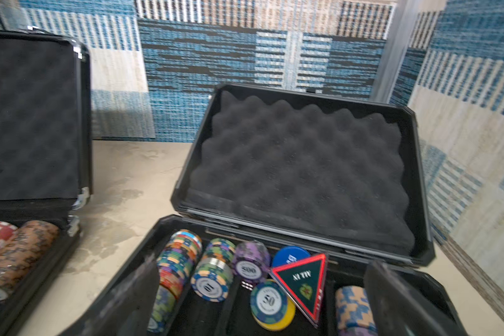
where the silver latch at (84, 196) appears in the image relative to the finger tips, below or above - above
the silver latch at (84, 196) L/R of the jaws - left
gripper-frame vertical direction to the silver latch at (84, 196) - down
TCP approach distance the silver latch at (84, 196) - 163 millimetres
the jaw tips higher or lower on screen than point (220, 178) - lower
